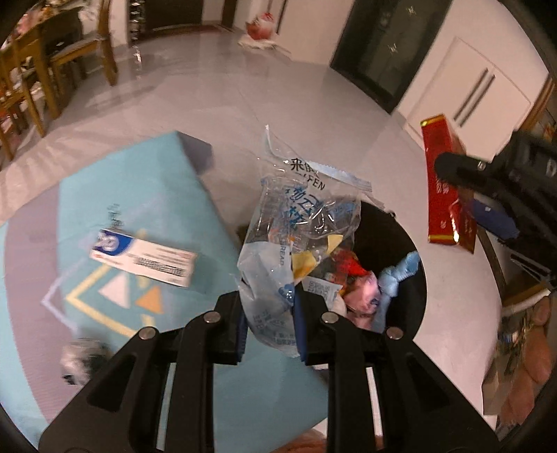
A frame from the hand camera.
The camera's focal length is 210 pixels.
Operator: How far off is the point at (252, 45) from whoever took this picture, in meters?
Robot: 1.699 metres
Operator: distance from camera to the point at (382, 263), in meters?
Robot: 0.327 metres
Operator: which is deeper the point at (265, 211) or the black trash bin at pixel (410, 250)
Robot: the black trash bin at pixel (410, 250)
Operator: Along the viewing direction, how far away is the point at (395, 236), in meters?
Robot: 0.296 metres
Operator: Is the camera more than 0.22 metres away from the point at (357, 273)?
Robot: yes
